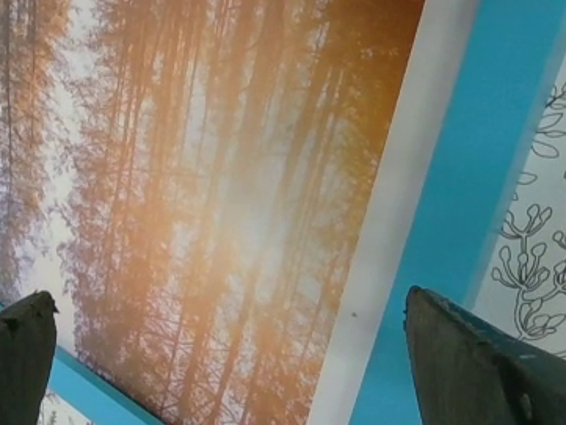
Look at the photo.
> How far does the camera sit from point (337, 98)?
approx. 19.6 cm
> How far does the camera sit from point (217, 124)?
approx. 22.2 cm
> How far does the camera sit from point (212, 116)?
approx. 22.2 cm
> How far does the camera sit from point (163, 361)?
approx. 26.1 cm
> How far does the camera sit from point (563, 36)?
approx. 16.0 cm
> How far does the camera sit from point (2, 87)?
approx. 28.4 cm
